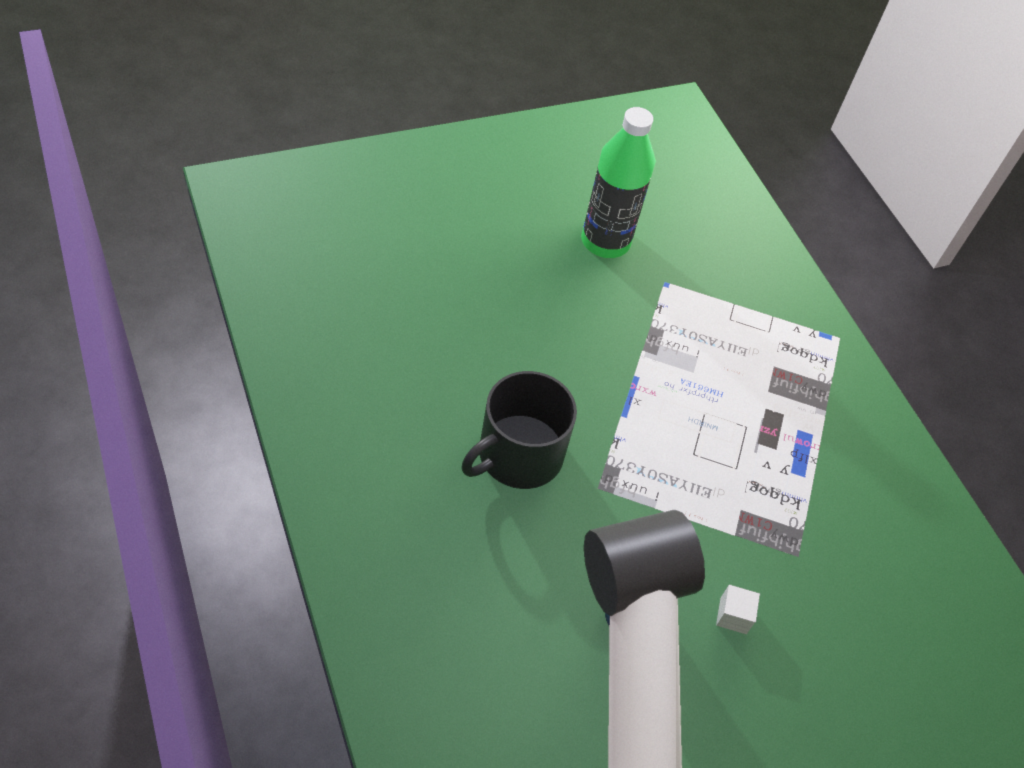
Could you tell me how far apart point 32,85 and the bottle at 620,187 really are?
~60.3 cm

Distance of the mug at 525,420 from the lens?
~115.0 cm

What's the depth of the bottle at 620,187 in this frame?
~120.7 cm

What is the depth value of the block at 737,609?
~102.5 cm

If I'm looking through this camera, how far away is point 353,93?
~242.1 cm

